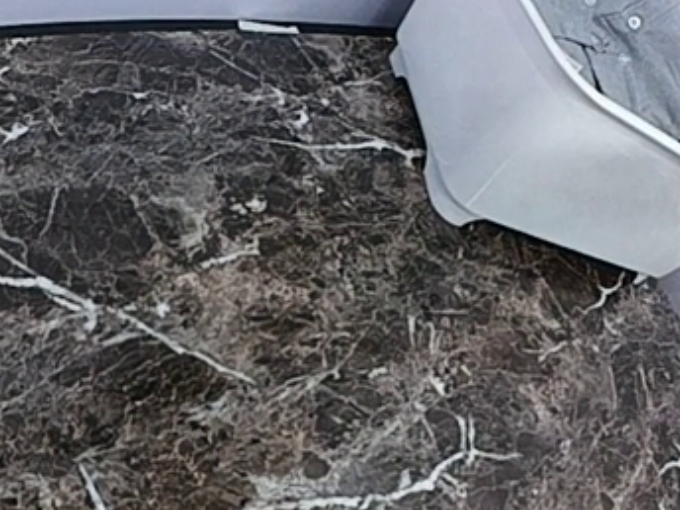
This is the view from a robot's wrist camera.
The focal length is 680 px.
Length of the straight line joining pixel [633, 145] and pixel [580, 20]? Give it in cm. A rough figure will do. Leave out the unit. 19
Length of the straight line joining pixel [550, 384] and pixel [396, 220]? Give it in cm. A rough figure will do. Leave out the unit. 17
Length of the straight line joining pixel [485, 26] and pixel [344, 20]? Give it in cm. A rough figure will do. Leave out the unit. 21
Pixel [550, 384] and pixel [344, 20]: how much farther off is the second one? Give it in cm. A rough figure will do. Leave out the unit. 17
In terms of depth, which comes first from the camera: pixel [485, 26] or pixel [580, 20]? pixel [485, 26]
